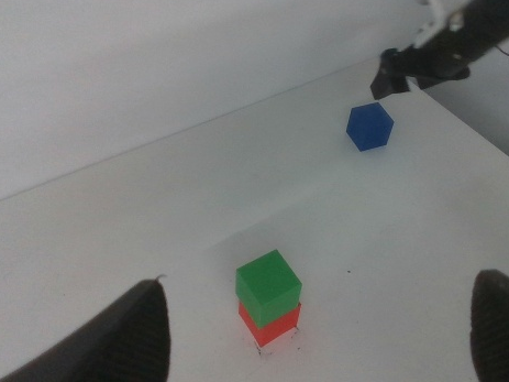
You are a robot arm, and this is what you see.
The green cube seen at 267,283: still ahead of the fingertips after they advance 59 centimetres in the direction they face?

No.

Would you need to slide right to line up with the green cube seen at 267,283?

No.

